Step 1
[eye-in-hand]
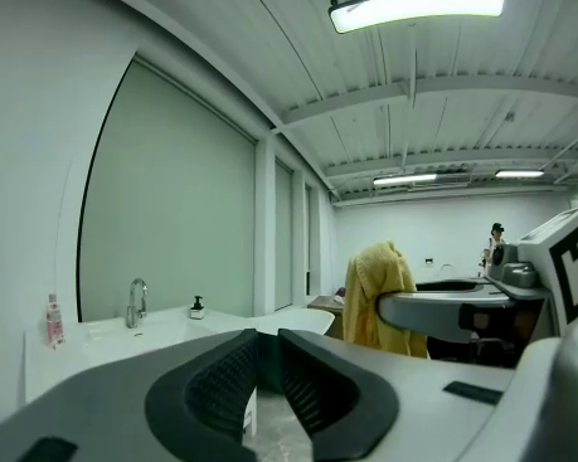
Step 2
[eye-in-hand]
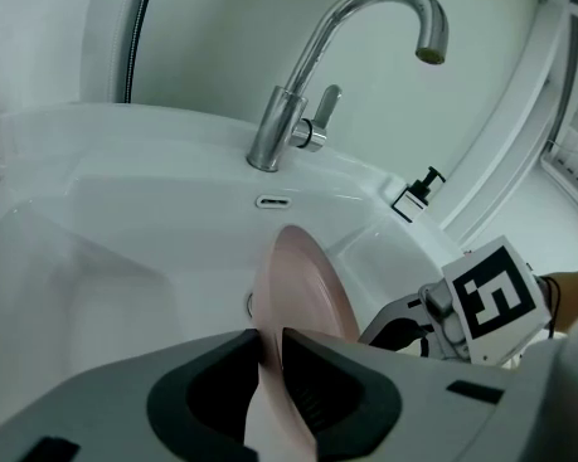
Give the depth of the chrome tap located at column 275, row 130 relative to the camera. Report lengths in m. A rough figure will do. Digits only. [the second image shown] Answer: 0.2
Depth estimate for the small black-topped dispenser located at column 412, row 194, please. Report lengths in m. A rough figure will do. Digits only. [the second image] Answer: 0.4
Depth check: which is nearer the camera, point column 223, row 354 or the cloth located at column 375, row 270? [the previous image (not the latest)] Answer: point column 223, row 354
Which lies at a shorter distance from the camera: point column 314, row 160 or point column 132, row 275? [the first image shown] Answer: point column 132, row 275
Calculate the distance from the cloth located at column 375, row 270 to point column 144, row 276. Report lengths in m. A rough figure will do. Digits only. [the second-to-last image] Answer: 1.3
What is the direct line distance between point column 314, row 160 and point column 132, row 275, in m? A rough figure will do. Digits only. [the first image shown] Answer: 3.0
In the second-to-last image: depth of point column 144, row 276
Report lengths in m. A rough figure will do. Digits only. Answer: 1.0
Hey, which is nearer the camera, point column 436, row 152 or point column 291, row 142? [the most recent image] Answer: point column 291, row 142
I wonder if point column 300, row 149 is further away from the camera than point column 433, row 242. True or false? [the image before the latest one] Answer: False.
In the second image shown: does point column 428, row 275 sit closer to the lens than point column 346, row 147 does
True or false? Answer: True.
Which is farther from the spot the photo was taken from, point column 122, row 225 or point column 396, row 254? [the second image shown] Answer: point column 396, row 254
